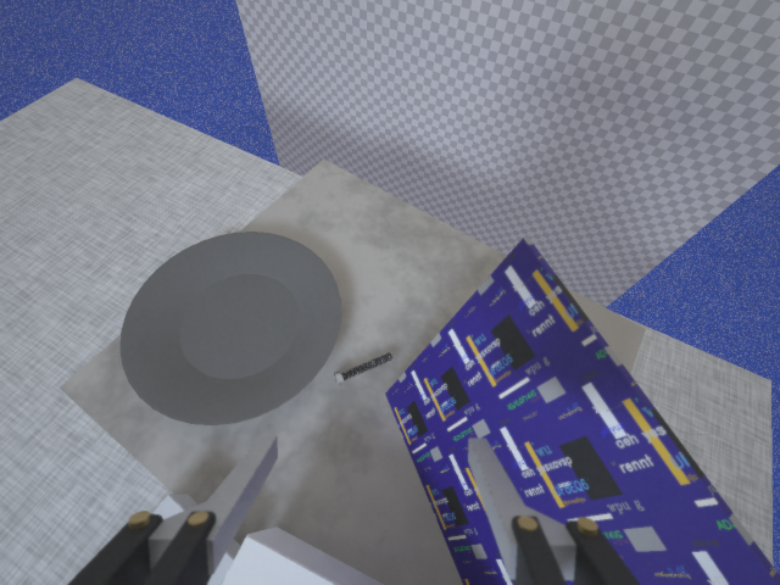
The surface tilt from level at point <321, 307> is 23°.
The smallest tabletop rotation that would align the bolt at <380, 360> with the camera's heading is 60°.
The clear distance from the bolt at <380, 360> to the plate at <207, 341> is 13 mm.
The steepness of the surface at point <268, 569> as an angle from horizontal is 0°.
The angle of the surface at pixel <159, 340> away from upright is 67°.
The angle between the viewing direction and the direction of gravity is 30°.
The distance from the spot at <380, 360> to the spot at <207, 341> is 154 mm.
